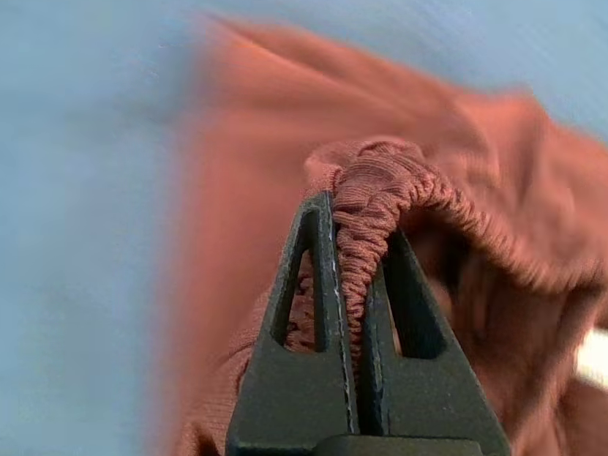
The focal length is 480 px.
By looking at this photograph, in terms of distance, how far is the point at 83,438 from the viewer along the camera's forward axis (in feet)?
0.63

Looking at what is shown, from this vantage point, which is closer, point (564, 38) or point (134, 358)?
point (134, 358)

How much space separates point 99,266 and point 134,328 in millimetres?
31

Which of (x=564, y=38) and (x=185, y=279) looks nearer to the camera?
(x=185, y=279)

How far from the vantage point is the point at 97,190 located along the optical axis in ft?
0.69

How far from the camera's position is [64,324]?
196mm

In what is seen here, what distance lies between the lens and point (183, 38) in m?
0.23

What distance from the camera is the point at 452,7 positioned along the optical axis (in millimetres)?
290

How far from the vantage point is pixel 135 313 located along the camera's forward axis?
20.2 cm

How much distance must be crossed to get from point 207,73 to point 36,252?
113 mm

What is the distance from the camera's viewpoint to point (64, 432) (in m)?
0.19

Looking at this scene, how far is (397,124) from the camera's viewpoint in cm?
24.2

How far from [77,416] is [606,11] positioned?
39.6 cm

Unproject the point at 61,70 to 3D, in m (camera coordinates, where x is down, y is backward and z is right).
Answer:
(-0.072, -0.216, -0.112)

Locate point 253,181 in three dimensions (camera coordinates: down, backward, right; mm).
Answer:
(-22, -223, -24)

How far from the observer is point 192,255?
0.21 meters

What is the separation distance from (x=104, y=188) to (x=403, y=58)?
0.585 ft

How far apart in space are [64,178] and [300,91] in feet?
0.38

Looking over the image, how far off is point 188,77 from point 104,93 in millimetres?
40

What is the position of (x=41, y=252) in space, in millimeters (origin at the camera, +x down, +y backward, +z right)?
(11, -199, -111)
